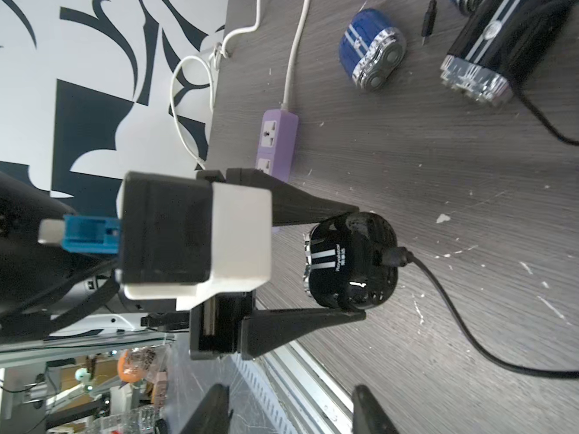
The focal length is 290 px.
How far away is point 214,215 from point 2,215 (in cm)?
9.3

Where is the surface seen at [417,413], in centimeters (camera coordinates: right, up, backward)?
(11.2, -16.0, -24.2)

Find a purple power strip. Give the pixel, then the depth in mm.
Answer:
[277, 144], 409 mm

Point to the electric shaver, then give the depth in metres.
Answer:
(350, 258), 0.167 metres

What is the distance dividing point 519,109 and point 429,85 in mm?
79

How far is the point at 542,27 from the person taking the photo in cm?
17.8

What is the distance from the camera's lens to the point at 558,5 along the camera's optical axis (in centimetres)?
17.4

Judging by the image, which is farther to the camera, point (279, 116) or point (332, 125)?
point (279, 116)

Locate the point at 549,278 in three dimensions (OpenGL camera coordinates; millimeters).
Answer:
(167, -37, -179)

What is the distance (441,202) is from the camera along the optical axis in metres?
0.243

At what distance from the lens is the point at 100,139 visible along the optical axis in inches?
25.66

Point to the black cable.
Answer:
(464, 328)

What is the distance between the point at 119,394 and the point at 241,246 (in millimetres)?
1402

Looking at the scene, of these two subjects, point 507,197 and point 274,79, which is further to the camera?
point 274,79

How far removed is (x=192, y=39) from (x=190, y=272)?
0.767 m

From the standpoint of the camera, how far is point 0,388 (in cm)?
74.1

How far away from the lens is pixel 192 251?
8.6 centimetres

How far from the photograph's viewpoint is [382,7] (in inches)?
12.35

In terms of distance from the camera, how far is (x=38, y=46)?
570 millimetres

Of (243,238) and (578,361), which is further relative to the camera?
(578,361)
